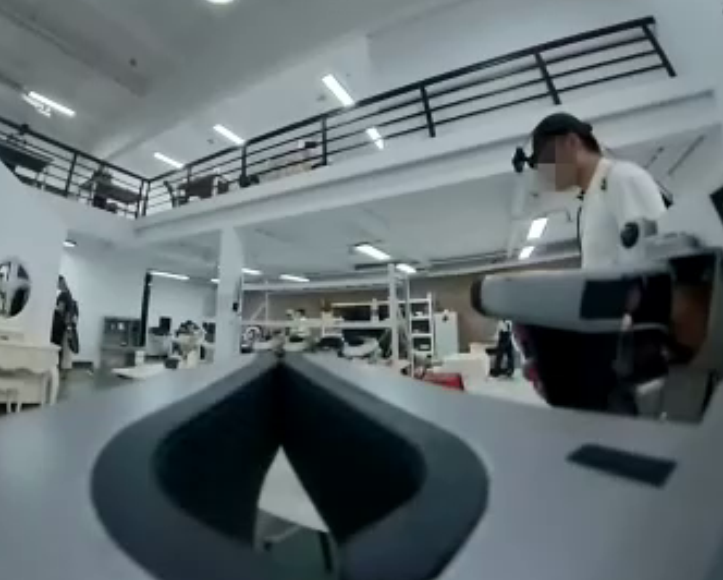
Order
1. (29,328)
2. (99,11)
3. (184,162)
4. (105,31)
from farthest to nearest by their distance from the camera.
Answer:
(184,162), (105,31), (99,11), (29,328)

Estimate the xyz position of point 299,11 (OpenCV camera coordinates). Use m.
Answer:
(-0.748, -4.114, 3.696)

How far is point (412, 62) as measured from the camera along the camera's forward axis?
3.476 metres

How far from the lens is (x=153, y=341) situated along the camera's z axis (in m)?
7.944

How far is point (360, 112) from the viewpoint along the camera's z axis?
380.7 cm

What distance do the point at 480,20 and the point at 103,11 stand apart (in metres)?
5.832

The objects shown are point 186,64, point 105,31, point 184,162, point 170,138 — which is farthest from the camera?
point 184,162

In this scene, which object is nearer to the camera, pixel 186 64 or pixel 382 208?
pixel 382 208

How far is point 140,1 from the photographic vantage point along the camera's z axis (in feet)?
9.746

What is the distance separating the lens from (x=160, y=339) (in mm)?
8057

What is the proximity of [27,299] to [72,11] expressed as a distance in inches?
189.19

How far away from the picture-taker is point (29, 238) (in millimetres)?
2299

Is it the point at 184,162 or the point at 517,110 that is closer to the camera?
the point at 517,110

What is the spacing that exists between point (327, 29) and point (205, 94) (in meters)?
2.466

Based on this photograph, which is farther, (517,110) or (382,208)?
(382,208)

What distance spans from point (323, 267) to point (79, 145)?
23.956ft

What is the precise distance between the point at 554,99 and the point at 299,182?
111.47 inches

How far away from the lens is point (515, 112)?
10.099 ft

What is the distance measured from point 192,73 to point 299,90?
88.35 inches

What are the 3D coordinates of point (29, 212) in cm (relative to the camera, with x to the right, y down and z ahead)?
(-340.0, -57.5, 226.3)

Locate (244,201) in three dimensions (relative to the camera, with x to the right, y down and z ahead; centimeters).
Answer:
(-146.1, -108.4, 385.8)

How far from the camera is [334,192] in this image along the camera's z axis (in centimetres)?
348.2

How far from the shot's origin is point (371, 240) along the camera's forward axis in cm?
536.9
